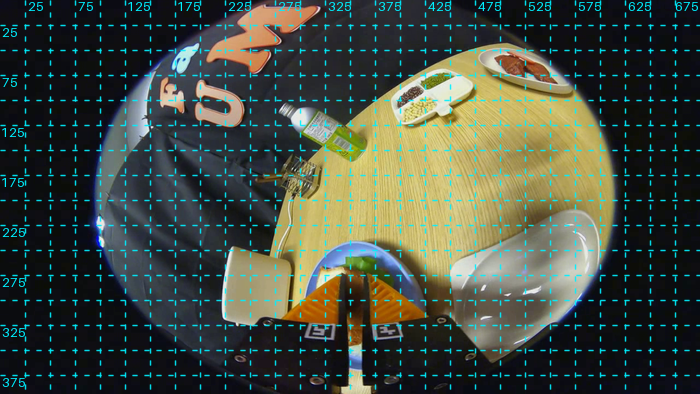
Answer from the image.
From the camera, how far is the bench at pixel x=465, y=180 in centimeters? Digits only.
16.4
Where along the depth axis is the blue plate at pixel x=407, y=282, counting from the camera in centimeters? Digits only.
14.2
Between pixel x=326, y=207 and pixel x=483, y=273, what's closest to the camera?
pixel x=483, y=273
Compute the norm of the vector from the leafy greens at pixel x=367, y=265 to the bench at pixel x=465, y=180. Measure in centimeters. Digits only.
14.4
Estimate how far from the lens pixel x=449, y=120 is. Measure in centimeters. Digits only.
20.2
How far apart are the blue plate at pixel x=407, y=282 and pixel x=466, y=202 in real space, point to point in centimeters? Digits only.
10.6
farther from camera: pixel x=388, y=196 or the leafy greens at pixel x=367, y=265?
pixel x=388, y=196
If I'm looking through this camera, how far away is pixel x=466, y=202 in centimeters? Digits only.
15.5
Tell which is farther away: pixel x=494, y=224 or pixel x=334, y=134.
pixel x=334, y=134
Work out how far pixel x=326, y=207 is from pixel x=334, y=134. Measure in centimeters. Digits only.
18.0
